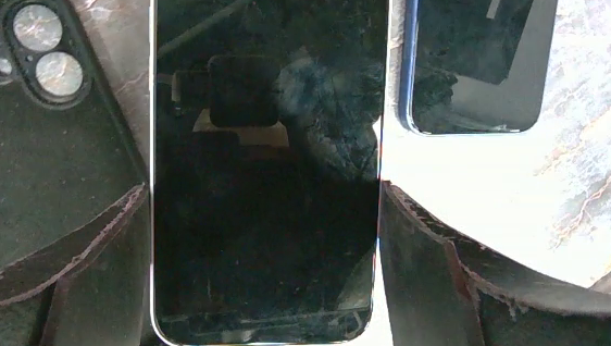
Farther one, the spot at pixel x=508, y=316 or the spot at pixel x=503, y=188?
spot at pixel x=503, y=188
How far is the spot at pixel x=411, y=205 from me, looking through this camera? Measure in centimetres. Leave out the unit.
12.6
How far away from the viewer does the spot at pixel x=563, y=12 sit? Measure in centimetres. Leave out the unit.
22.5
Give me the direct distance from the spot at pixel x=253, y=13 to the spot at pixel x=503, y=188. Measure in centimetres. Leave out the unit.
16.5
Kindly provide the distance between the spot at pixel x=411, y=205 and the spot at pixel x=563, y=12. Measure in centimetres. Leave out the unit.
16.1
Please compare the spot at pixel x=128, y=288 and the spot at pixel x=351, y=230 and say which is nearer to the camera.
spot at pixel x=128, y=288
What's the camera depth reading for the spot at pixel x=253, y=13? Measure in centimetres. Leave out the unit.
13.1
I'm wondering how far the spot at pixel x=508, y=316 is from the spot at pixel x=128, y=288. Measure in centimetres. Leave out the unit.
7.9
